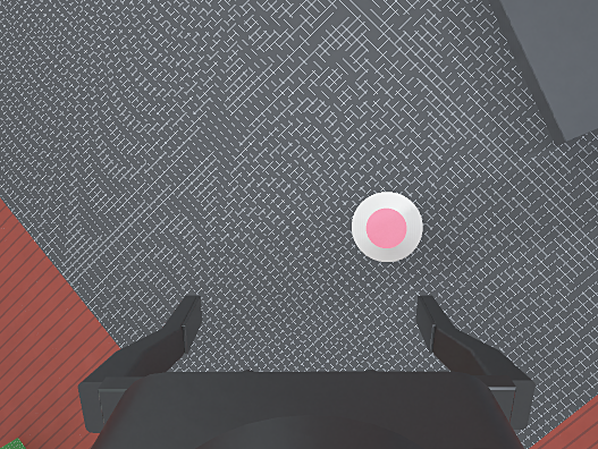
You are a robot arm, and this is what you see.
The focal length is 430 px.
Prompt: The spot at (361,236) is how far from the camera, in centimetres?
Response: 35

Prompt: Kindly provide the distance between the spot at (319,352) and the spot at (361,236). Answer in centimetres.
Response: 19

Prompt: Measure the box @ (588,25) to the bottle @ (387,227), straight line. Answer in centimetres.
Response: 30

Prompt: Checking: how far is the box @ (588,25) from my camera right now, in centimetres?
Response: 39

